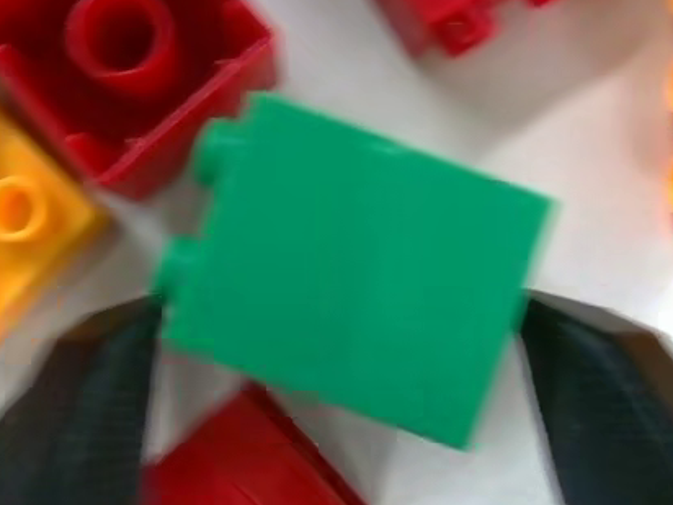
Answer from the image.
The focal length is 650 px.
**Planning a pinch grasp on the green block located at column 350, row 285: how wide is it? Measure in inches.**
About 1.7 inches

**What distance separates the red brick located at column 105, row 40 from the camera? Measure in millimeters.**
About 95 millimeters

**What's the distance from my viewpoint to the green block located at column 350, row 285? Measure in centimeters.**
About 8.6 centimeters

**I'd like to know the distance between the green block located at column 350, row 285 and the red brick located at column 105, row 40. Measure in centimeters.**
About 5.1 centimeters

